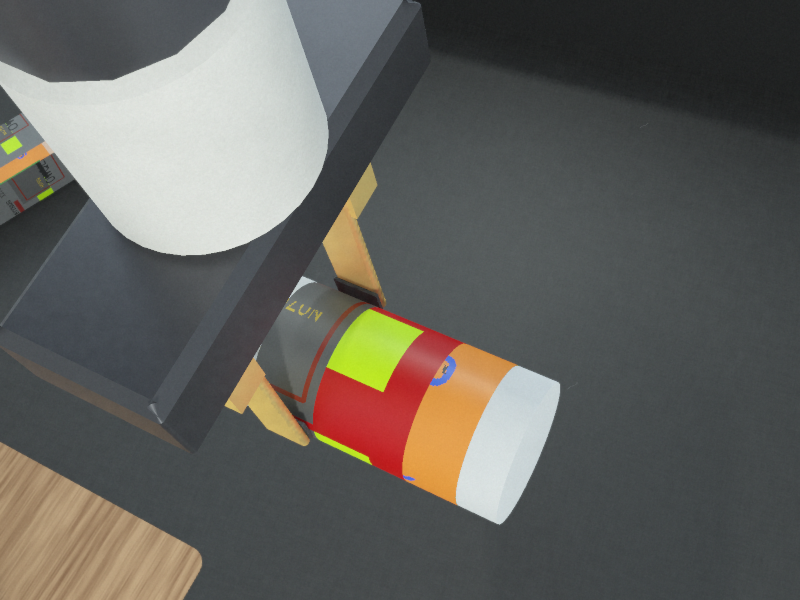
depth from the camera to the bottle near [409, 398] 32.9 cm
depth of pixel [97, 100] 18.0 cm
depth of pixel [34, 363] 23.4 cm
